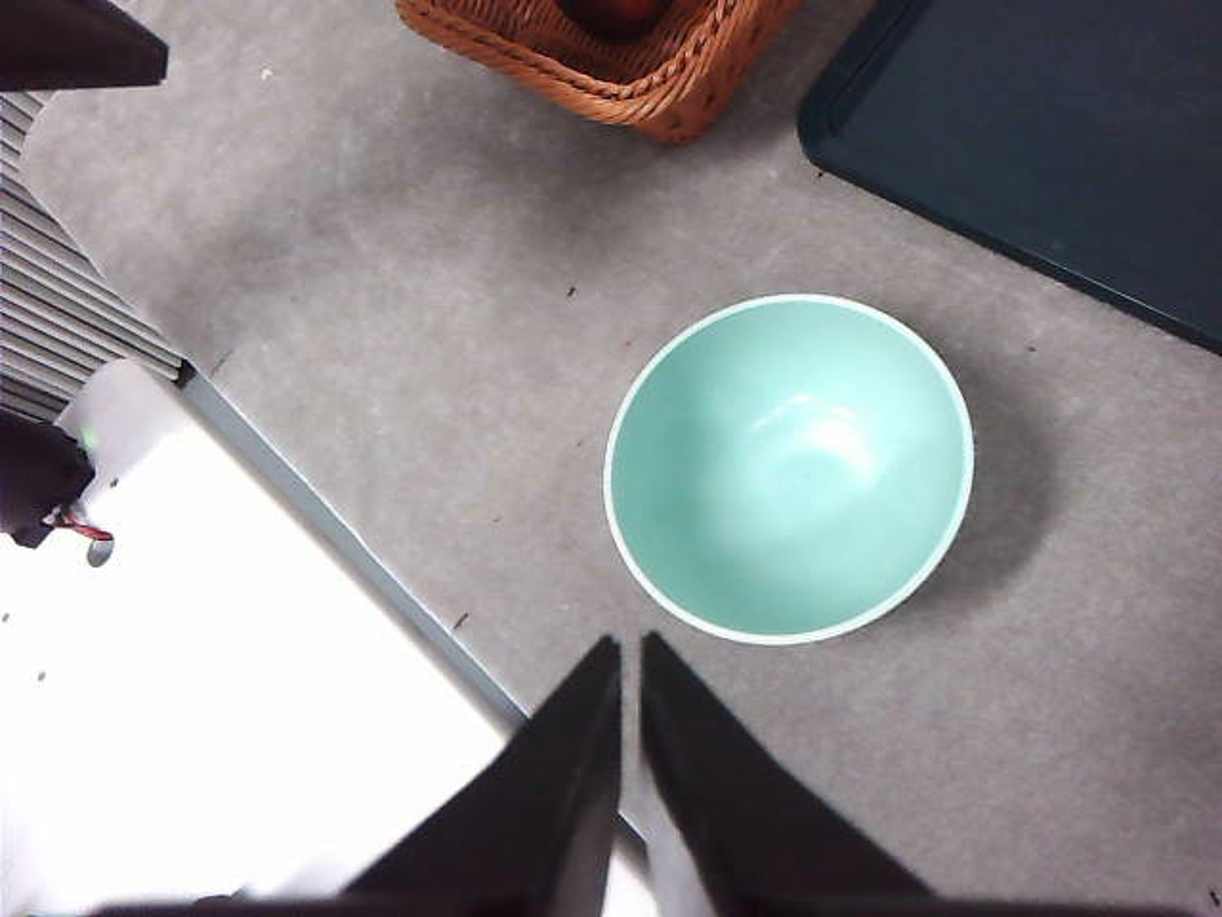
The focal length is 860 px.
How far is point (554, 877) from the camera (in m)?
0.072
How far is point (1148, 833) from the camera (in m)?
0.257
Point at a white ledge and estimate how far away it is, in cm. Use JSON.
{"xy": [230, 631], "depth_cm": 41.3}
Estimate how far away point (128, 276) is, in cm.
53.1
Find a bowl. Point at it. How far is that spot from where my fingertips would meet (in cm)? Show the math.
Where the fingertips would meet: at (632, 663), depth ≈ 12.3 cm
Bowl: at (791, 463), depth ≈ 33.4 cm
Forward = object depth − fingertip depth = 33.4 − 12.3 = 21.1 cm
Right of the fingertips ≈ 6.3 cm
Down from the fingertips ≈ -2.7 cm
Straight-line distance = √(forward² + right² + down²) = √(21.1² + 6.3² + (-2.7)²) = 22.2 cm
